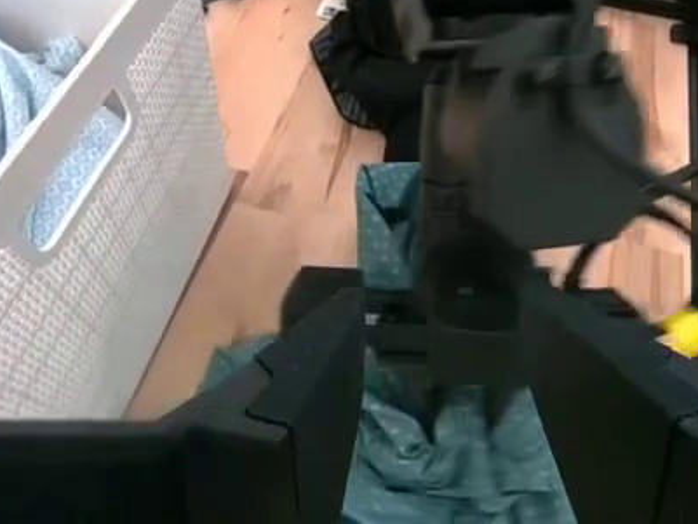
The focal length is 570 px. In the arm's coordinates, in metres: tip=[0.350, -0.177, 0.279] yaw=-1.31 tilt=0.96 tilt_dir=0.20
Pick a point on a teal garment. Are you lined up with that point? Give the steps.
Teal garment: at (467, 477)
Spot straight below the gripper: (368, 502)
Error right in the image: about 0.053 m
Error up in the image: about 0.012 m
Image right, in the arm's axes = (cos(yaw), sin(yaw)) = (cos(-1.31), sin(-1.31)) = (0.258, -0.966)
Image up, in the arm's axes = (-sin(yaw), cos(yaw)) = (0.966, 0.258)
Move = error right * image right + error up * image up = 0.053 * (0.258, -0.966) + 0.012 * (0.966, 0.258) = (0.025, -0.048) m
New position = tip + move = (0.350, -0.177) + (0.025, -0.048) = (0.375, -0.225) m
Distance to move = sqrt(0.025^2 + (-0.048)^2) = 0.054 m
Lined up (within 0.02 m)? 0.054 >= 0.02, so no
